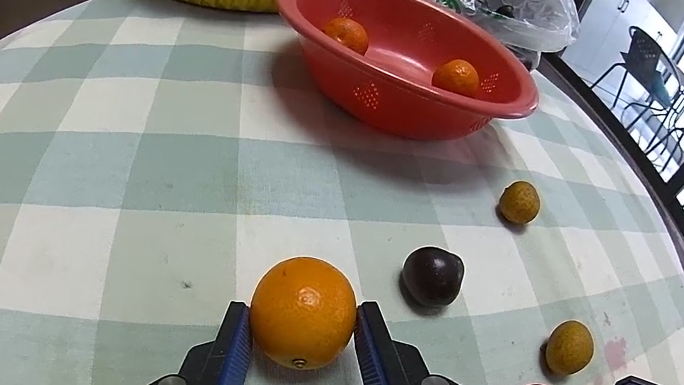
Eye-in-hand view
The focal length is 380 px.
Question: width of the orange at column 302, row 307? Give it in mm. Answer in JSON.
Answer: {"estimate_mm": 33}

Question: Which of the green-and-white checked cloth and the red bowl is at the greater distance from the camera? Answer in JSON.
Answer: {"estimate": "red bowl"}

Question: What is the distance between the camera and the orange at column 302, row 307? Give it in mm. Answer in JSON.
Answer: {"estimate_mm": 108}

